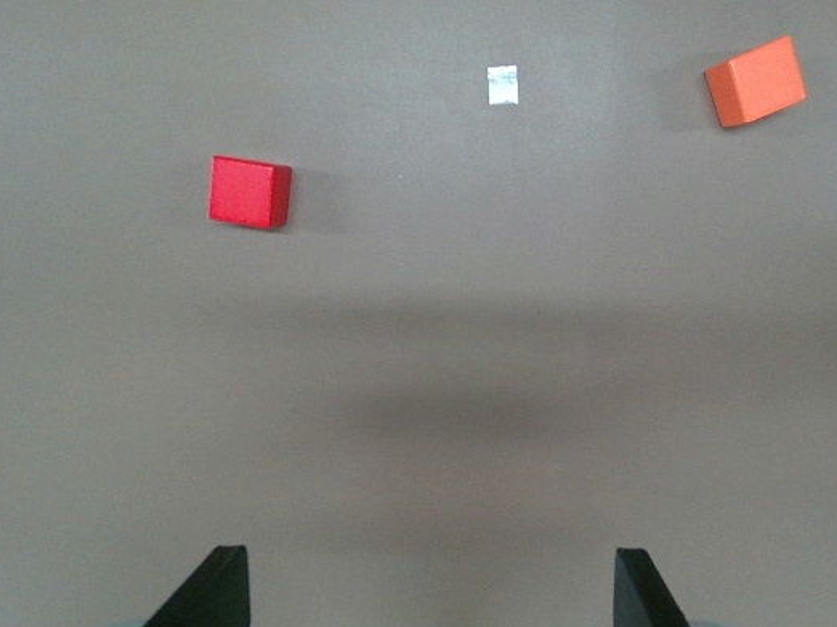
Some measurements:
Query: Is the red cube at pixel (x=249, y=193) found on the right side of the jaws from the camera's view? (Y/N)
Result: N.
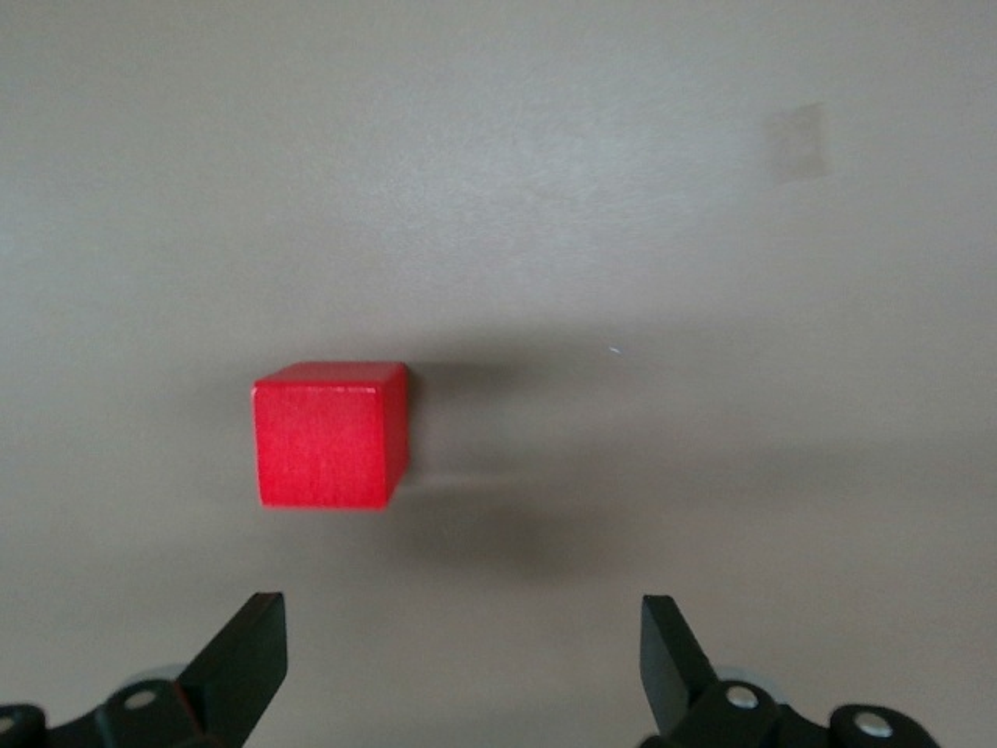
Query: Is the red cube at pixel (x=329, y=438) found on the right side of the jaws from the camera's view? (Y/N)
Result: N.
